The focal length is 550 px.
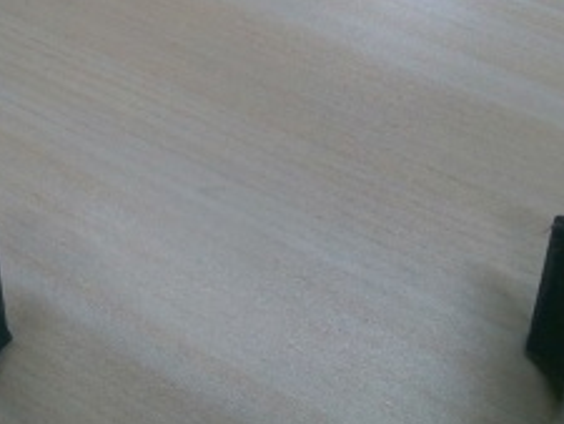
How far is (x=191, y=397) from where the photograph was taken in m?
0.126

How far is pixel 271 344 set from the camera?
0.438 ft

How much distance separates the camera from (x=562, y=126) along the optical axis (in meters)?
0.167

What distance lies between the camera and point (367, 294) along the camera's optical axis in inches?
5.54

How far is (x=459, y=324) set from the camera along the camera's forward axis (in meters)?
0.140

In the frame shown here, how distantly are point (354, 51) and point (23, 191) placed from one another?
0.354 feet

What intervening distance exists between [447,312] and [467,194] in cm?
3.4

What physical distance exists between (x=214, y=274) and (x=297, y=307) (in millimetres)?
22

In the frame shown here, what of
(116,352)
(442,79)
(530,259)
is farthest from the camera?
(442,79)

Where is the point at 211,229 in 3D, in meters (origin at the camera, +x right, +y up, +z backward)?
(-0.019, -0.005, -0.144)

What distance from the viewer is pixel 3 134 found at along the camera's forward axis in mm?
150

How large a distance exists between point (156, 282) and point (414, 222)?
70 millimetres

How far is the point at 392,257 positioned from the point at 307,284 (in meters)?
0.024

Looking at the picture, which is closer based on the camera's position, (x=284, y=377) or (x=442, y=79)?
(x=284, y=377)

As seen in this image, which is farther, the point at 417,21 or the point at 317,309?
the point at 417,21

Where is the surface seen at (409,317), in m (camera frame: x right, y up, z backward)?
(0.031, -0.026, -0.139)

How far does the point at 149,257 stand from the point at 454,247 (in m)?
0.079

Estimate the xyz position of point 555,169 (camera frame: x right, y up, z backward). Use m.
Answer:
(0.075, 0.012, -0.161)

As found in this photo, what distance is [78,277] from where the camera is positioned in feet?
0.443

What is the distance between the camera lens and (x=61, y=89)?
158 millimetres

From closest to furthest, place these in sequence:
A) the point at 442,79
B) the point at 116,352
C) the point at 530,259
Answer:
the point at 116,352, the point at 530,259, the point at 442,79

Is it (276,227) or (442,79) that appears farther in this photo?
(442,79)

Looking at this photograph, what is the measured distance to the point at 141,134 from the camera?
154 mm
